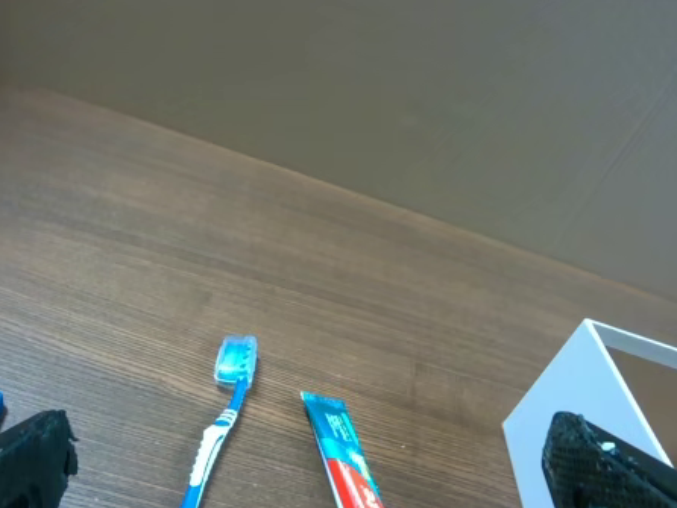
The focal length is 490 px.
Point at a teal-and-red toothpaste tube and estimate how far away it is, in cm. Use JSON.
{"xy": [328, 410], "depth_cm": 29.7}
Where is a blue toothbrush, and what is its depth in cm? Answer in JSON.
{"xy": [240, 346], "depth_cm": 31.6}
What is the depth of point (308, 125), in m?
0.57
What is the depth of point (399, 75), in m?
0.53
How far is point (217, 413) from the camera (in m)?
0.29
